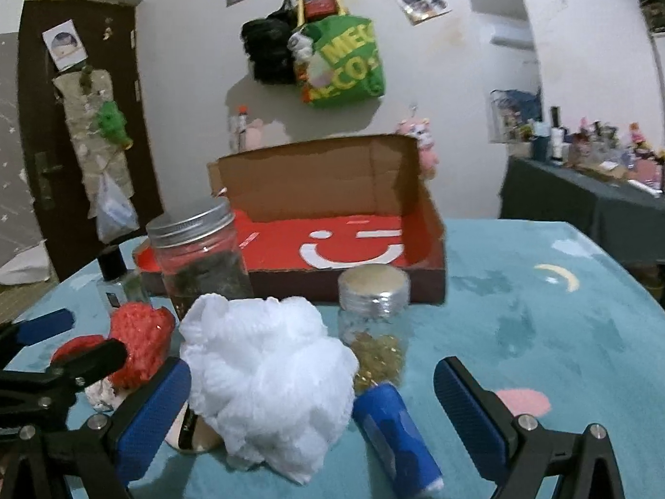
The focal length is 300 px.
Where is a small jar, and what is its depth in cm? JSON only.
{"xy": [373, 318], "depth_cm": 15.4}
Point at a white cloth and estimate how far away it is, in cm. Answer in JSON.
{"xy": [271, 381], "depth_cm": 11.4}
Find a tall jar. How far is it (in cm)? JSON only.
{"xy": [194, 243], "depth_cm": 15.7}
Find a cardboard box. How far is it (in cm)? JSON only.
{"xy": [362, 180], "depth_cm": 46.7}
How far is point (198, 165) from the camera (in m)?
1.420
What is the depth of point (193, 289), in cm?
16.9
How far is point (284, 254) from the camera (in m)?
0.399
